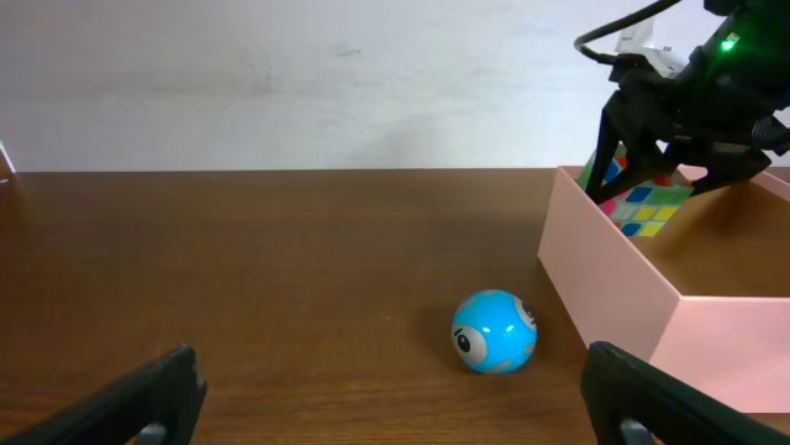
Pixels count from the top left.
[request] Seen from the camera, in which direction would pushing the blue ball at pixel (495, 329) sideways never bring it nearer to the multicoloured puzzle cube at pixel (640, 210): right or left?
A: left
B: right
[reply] A
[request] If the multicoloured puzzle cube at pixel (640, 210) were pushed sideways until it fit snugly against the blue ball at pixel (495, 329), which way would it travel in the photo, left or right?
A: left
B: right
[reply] A
